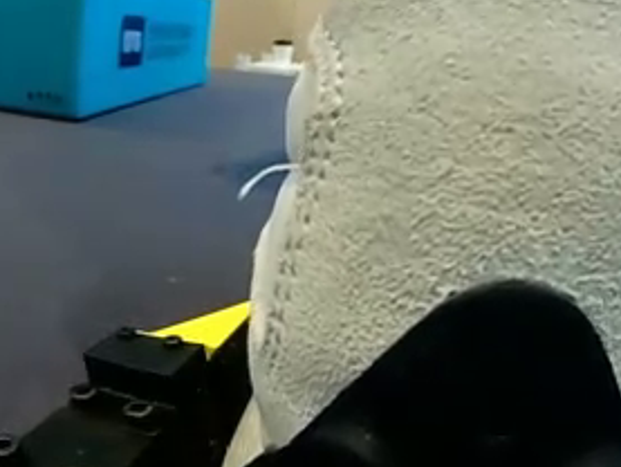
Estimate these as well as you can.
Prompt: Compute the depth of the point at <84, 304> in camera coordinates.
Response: around 6.4 inches

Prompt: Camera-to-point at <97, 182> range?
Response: around 10.8 inches

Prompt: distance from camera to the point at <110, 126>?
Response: around 15.9 inches

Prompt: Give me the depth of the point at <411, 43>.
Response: around 2.2 inches

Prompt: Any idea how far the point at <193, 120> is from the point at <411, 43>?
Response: around 17.5 inches

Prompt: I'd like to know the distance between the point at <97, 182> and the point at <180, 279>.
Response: around 5.0 inches

